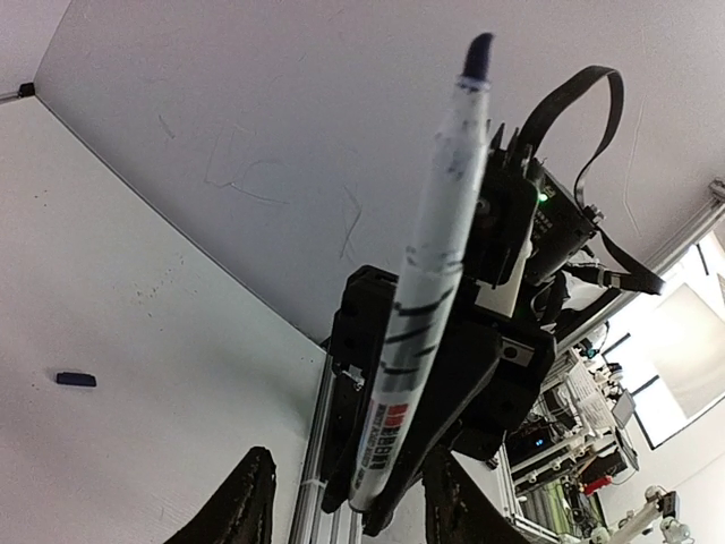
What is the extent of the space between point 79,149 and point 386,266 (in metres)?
0.544

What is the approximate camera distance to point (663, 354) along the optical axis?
346.7cm

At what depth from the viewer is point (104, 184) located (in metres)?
0.503

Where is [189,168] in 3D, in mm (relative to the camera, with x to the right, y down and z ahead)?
(-255, -151, 555)

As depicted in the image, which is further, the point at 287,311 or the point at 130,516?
the point at 287,311

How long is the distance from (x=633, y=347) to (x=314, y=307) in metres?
4.762

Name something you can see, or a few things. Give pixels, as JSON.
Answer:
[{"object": "marker", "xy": [421, 283]}]

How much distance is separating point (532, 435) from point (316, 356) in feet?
7.984

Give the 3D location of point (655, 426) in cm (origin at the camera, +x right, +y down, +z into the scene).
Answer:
(357.1, 190.5, 330.0)

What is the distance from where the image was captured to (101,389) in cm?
32.6

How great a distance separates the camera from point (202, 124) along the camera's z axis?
0.525m

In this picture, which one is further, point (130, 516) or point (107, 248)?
point (107, 248)

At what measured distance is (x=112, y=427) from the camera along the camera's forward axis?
1.015ft

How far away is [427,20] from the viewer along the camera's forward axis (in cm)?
43.7

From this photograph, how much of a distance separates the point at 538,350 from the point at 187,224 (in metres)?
0.576

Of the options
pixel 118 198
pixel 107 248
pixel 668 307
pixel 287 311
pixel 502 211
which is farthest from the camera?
pixel 668 307

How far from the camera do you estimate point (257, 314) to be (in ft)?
1.948

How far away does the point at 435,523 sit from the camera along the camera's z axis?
0.079 meters
